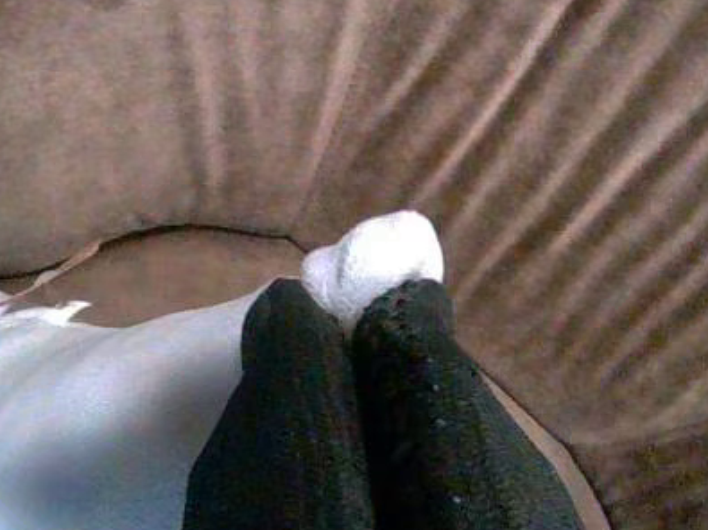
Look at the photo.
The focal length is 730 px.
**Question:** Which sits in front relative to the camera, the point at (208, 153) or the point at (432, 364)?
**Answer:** the point at (432, 364)

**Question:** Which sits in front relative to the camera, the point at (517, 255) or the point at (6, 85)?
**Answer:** the point at (6, 85)

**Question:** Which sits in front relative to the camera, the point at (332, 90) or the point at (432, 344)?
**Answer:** the point at (432, 344)

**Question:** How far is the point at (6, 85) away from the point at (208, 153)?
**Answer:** 15.4 centimetres

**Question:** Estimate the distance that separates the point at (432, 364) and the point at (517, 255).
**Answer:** 48.2 centimetres

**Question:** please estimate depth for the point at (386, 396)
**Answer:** 7.3 centimetres

